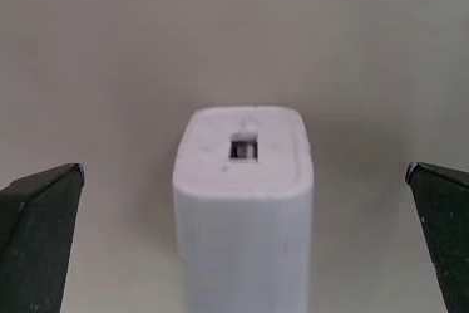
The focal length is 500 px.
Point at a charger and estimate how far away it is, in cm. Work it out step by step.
Position in the image: (243, 241)
Endpoints: (179, 255), (309, 255)
Apparent size = 309 - 179 = 130 px
Actual size ≈ 2.2 cm
Depth = focal length * actual size / apparent size = 500 * 2.2 / 130 = 8.5 cm
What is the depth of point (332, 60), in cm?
9.8
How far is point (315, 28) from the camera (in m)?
0.095
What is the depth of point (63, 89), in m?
0.106
